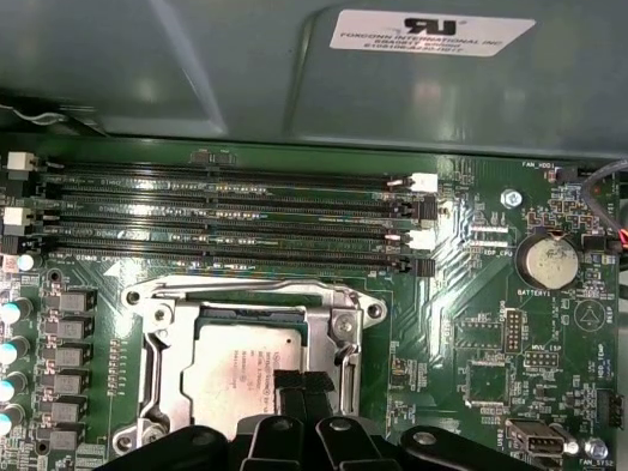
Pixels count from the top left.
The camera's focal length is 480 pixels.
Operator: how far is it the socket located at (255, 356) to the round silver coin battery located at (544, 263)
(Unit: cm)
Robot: Around 11.5 centimeters.
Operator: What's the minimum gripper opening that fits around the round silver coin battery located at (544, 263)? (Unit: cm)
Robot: Around 2.3 centimeters.
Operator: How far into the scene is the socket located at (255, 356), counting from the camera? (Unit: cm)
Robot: Around 17.6 centimeters.
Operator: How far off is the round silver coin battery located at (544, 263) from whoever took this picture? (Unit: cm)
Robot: Around 17.9 centimeters.
